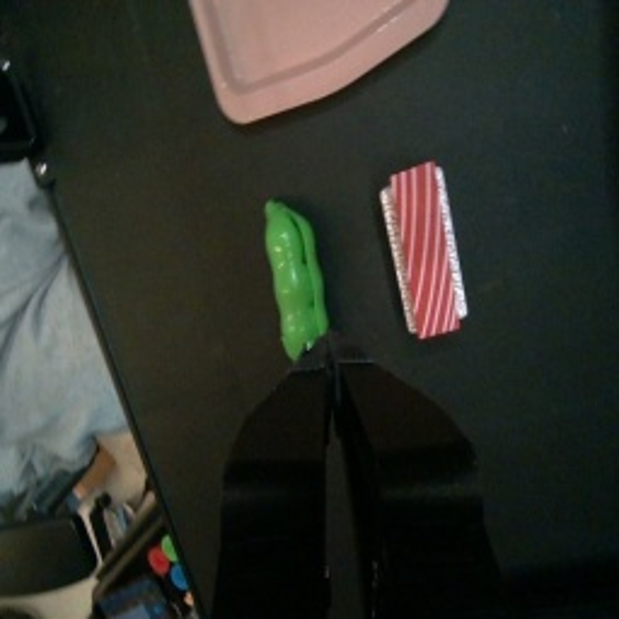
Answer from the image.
- less depth (pixel <317, 238> vs pixel <450, 569>): pixel <450, 569>
- estimated depth of pixel <310, 325>: 235 millimetres
- farther one between pixel <542, 124> and pixel <187, 346>: pixel <187, 346>
- measured distance pixel <187, 346> to pixel <542, 124>: 259 millimetres
- pixel <317, 238>–pixel <528, 122> distance: 133 millimetres
- pixel <332, 151> camera distance: 242 millimetres
